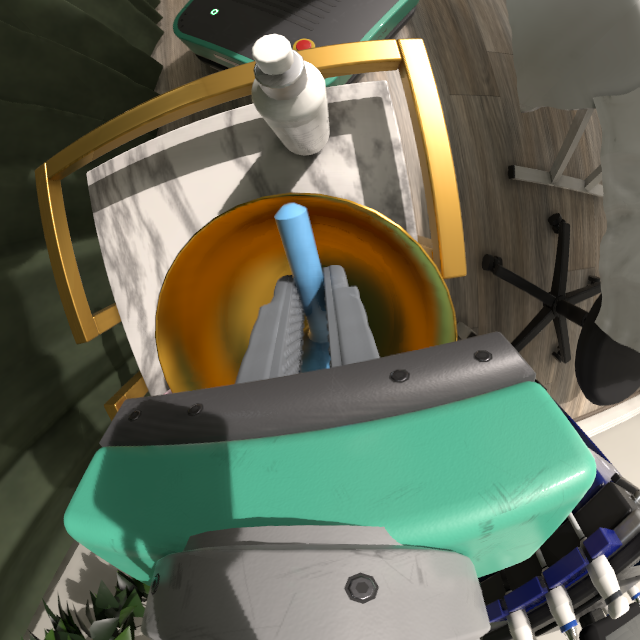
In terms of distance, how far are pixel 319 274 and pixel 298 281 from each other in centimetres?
1.2

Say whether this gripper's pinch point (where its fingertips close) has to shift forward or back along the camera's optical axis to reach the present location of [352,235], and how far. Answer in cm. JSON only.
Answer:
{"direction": "forward", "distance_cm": 2.3}

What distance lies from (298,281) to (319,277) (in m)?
0.011

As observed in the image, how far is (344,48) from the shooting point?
0.142 m

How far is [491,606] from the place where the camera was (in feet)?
0.889

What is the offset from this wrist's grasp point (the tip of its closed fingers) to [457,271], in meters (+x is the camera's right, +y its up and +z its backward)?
(0.091, 0.013, -0.001)

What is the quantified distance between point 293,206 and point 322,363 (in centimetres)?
9.1

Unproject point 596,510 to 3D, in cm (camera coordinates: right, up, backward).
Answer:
(41.1, -28.3, -27.6)

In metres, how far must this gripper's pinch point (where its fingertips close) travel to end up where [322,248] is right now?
0.055

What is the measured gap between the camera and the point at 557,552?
0.290 metres

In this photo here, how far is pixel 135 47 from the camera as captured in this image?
1.734 ft

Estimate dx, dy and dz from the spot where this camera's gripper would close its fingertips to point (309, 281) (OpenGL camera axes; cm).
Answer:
(-0.2, 0.2, 2.3)

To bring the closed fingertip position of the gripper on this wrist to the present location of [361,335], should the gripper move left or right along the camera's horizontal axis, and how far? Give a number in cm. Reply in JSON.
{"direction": "right", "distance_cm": 1.8}

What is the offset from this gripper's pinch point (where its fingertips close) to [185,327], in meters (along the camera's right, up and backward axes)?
(-0.092, -0.024, -0.026)

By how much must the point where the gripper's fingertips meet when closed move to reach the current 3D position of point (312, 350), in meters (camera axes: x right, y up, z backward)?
(-0.001, -0.036, -0.003)

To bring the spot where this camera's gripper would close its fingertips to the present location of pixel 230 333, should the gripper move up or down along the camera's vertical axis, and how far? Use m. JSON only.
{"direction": "down", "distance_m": 0.029}

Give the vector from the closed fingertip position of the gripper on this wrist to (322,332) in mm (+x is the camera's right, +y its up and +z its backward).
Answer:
(5, -26, 0)

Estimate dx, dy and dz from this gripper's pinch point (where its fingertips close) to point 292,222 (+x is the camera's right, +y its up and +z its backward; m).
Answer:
(-0.009, 0.027, 0.045)

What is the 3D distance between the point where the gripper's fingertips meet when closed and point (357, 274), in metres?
0.062

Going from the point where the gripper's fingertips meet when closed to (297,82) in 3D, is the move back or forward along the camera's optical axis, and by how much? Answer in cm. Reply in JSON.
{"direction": "back", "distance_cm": 8.5}
